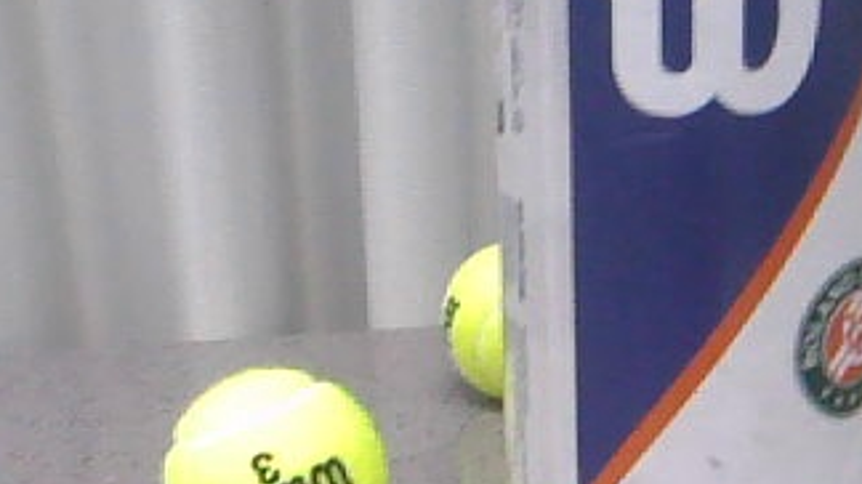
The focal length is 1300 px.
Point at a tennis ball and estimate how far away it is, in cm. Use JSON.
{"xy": [278, 458], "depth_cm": 37.4}
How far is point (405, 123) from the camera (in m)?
0.649
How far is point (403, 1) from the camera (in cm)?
62.9
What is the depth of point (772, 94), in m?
0.216
